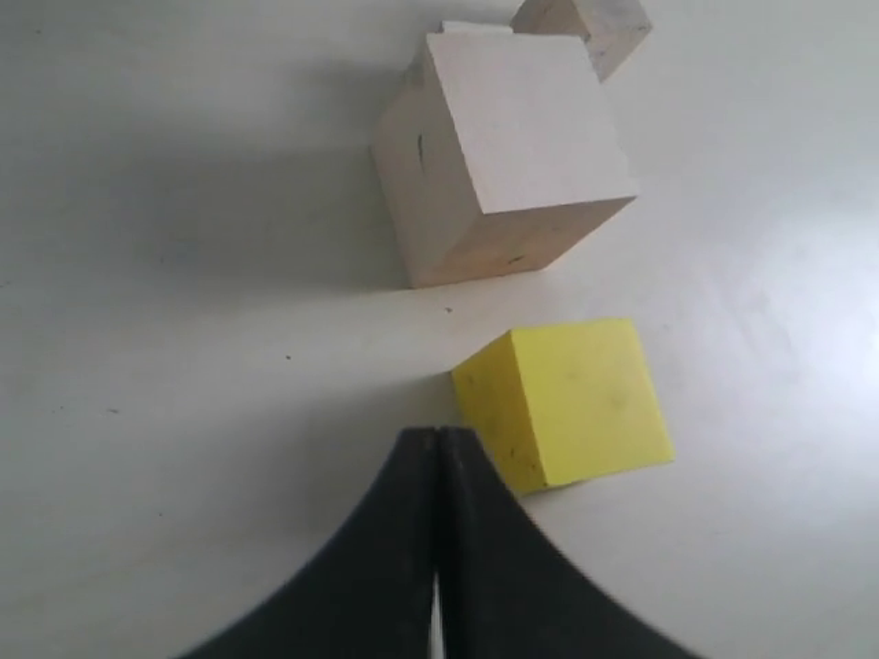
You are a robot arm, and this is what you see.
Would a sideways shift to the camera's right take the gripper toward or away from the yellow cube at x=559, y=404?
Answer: Toward
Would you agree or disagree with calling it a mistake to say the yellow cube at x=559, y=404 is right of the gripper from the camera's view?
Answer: Disagree
